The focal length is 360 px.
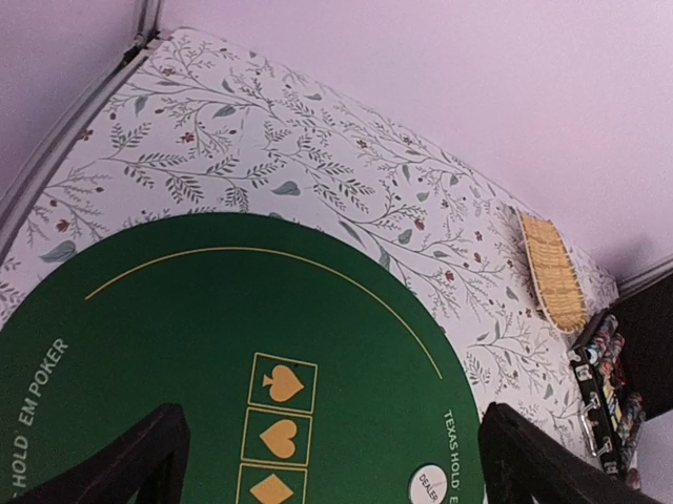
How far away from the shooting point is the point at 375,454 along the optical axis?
28.1 centimetres

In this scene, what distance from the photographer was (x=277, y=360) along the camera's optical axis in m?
0.281

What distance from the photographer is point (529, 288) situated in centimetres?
50.5

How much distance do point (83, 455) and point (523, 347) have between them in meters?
0.512

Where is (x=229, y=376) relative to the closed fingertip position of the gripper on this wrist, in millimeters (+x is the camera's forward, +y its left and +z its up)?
(163, 80, -48)

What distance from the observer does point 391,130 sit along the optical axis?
19.54 inches

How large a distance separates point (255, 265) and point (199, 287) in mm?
54

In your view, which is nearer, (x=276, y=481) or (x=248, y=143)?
(x=276, y=481)

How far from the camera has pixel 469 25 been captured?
0.368 meters

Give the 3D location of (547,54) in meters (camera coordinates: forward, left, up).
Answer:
(0.372, -0.285, 0.258)

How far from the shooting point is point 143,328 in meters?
0.241

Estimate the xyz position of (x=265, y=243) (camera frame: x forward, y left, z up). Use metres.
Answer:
(0.323, 0.062, 0.004)

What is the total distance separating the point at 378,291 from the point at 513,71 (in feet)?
1.152

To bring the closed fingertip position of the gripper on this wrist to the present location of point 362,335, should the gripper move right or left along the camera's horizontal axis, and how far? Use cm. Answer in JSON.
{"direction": "right", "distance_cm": 2.7}

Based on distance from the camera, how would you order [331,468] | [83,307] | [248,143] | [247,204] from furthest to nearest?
[248,143] → [247,204] → [331,468] → [83,307]

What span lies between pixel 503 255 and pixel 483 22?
0.334 metres

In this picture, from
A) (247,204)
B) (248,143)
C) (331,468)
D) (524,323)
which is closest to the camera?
(331,468)

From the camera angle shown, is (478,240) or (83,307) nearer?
(83,307)

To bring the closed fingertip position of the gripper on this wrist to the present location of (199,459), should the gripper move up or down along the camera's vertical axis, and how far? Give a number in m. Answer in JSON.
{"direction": "down", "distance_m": 0.103}

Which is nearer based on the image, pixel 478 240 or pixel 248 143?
pixel 248 143

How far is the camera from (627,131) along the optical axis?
42.8 cm

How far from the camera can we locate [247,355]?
0.271 m

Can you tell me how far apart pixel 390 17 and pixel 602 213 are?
56.6 cm

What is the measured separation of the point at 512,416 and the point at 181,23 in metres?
0.544

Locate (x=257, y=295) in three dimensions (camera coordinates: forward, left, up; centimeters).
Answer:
(29.7, 6.4, -4.1)

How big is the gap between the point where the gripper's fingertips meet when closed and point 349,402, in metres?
0.216

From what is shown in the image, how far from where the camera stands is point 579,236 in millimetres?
658
